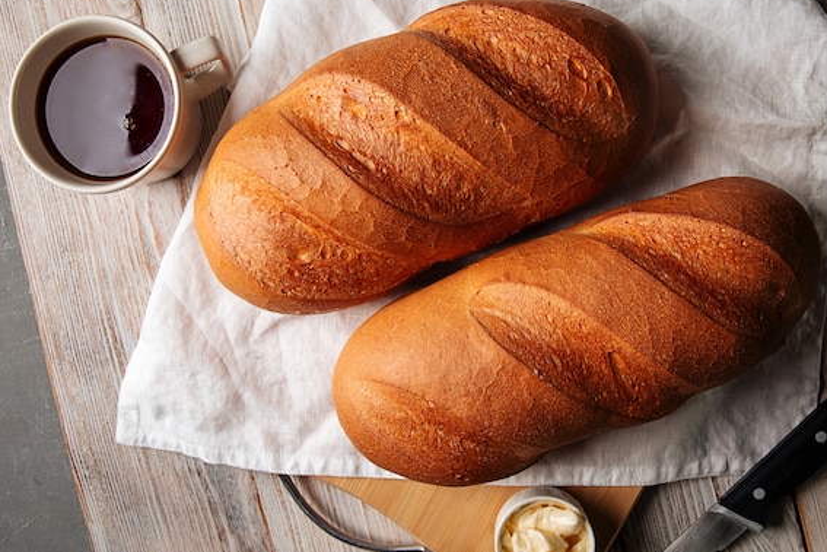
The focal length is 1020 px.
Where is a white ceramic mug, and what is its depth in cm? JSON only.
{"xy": [171, 101], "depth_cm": 50.0}
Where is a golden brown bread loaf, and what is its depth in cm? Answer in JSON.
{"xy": [578, 332], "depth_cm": 47.8}
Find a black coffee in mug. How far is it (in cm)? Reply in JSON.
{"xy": [105, 107], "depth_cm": 50.2}
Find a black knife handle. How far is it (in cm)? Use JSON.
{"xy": [811, 444], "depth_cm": 53.2}
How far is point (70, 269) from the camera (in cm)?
56.0
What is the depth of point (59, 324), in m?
0.56
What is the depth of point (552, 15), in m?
0.49
